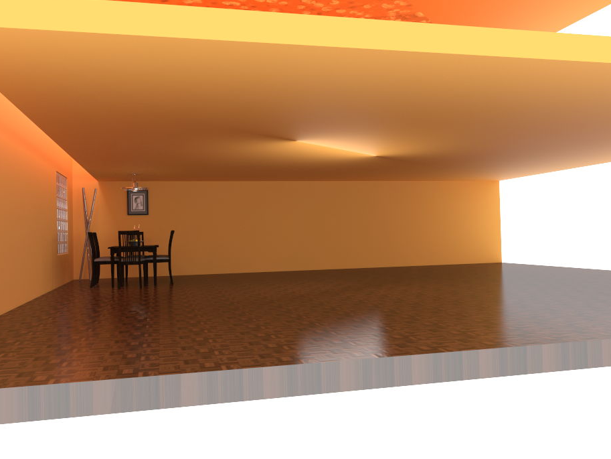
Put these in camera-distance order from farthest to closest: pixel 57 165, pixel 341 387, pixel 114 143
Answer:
pixel 57 165 → pixel 114 143 → pixel 341 387

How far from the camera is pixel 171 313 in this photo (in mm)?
5450

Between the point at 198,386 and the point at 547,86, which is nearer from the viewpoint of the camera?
the point at 198,386

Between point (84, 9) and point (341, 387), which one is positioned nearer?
point (84, 9)

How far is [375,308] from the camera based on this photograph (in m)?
5.40

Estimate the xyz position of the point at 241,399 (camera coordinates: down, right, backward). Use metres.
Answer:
(0.88, -0.33, -3.10)

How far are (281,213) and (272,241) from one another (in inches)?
22.0

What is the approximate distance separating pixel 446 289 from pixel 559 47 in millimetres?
3894

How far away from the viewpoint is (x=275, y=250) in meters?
11.3

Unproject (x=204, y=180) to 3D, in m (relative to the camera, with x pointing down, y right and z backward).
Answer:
(-0.89, -1.84, -10.85)

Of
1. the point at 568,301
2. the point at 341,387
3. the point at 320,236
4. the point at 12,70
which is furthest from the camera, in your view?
the point at 320,236

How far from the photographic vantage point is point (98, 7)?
2955 mm

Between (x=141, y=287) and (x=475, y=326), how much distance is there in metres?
5.30

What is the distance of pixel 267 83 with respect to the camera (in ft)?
13.1

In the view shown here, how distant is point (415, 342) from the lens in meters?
3.71

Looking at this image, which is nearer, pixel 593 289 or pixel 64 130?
pixel 64 130

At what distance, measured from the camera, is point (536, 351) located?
11.5ft

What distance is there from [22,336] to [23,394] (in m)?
1.65

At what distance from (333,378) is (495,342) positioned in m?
1.09

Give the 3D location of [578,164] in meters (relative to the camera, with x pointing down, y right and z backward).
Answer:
(-1.05, 4.44, -9.56)

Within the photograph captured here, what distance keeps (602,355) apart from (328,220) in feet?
26.5

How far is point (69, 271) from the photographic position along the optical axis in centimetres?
991

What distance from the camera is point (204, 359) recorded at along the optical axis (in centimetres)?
336
